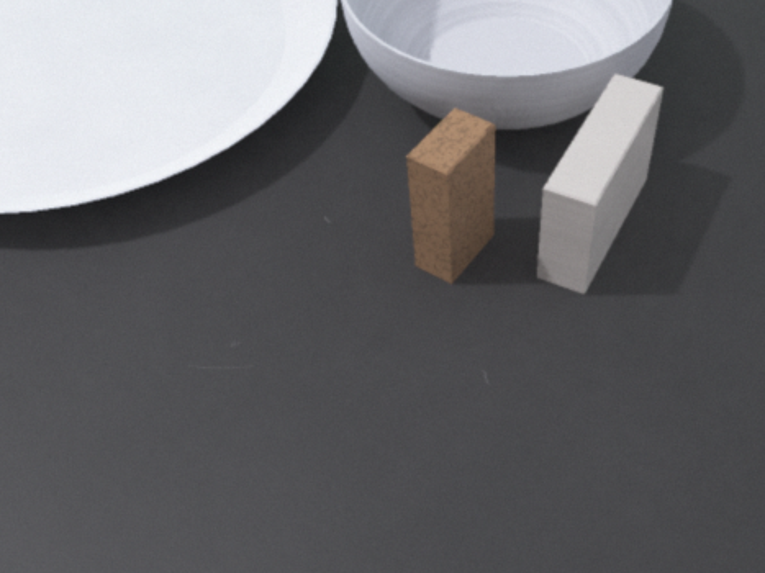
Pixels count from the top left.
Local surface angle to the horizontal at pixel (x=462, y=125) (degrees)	0
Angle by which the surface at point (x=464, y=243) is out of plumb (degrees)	0
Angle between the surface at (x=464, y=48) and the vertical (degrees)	90
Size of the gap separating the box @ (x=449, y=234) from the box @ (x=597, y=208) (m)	0.025
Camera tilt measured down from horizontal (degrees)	50
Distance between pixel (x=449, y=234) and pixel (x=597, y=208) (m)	0.054
